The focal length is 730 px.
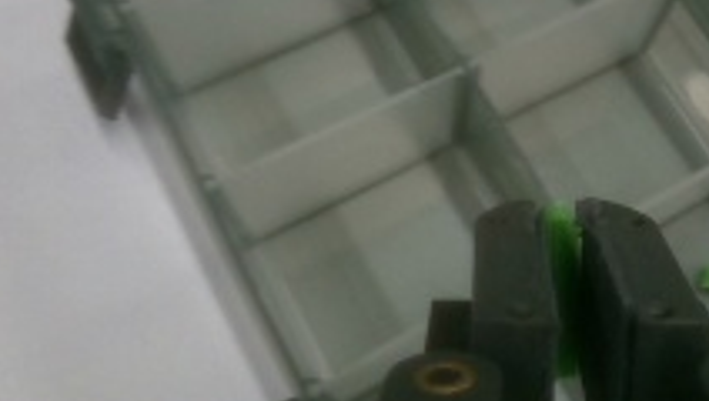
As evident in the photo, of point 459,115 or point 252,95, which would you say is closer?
point 459,115

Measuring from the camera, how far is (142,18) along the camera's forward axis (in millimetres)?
179

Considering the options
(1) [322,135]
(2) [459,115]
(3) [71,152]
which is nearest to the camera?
(1) [322,135]

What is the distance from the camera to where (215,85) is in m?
0.213

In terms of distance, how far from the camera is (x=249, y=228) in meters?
0.188

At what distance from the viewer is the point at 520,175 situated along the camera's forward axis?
0.548ft

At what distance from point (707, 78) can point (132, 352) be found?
0.173m

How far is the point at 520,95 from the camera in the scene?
0.191 meters

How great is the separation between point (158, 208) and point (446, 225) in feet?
0.248

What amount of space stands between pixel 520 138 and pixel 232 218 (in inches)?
3.27

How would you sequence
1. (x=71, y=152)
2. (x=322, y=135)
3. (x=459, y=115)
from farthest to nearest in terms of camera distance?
(x=71, y=152)
(x=459, y=115)
(x=322, y=135)

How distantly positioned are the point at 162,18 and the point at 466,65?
2.85 inches

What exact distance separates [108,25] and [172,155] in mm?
39

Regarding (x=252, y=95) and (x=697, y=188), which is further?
(x=252, y=95)

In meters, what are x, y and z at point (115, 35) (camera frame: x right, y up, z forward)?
(-0.054, 0.039, 0.183)

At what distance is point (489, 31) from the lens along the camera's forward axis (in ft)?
0.698

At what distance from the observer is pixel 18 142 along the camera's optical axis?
21.3 cm

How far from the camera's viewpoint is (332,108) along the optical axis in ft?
0.684

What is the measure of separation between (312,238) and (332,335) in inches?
1.03

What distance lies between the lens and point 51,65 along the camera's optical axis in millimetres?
220

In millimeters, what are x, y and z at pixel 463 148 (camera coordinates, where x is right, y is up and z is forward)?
(30, 14, 199)

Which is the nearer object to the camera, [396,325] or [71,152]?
[396,325]

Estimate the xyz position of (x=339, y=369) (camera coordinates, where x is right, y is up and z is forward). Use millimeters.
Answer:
(-3, -42, 184)
